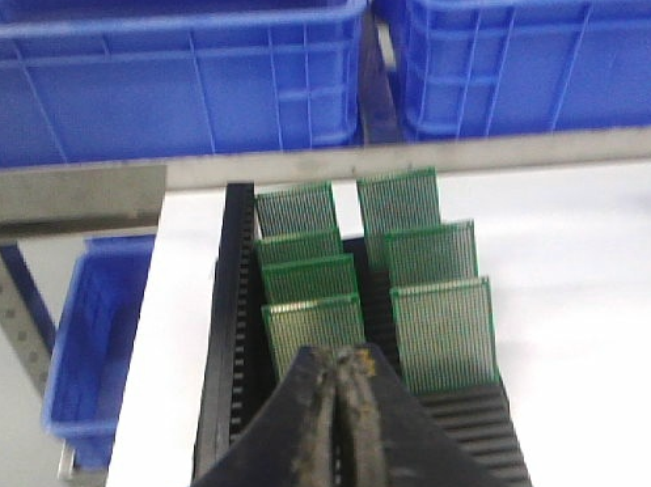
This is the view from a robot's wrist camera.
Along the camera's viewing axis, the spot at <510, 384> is 44.6 centimeters out.
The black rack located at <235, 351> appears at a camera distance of 36.1 centimeters.
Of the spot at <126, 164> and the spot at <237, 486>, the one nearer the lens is the spot at <237, 486>.
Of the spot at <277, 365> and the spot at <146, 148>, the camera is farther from the spot at <146, 148>.
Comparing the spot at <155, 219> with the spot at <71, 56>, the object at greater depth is the spot at <155, 219>.
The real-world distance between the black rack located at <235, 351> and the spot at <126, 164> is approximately 32.1 centimeters.
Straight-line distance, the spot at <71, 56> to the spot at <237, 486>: 52.7 centimeters.
